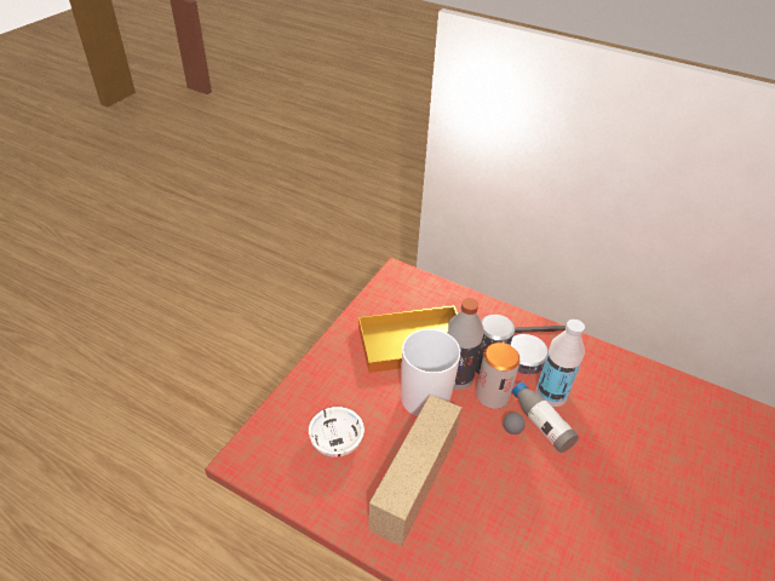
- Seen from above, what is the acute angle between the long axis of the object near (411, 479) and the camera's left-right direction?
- 63 degrees
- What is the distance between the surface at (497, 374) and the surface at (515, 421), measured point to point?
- 93 mm
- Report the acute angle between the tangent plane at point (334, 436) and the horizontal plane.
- 0 degrees
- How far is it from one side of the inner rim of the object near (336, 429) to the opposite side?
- 89 mm
